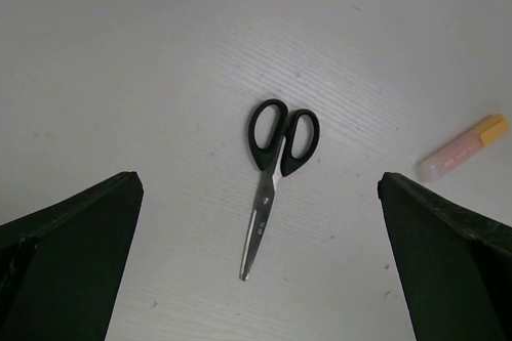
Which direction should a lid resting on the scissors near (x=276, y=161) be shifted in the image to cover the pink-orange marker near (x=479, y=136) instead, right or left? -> right
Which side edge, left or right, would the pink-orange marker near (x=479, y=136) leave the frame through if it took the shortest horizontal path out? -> right
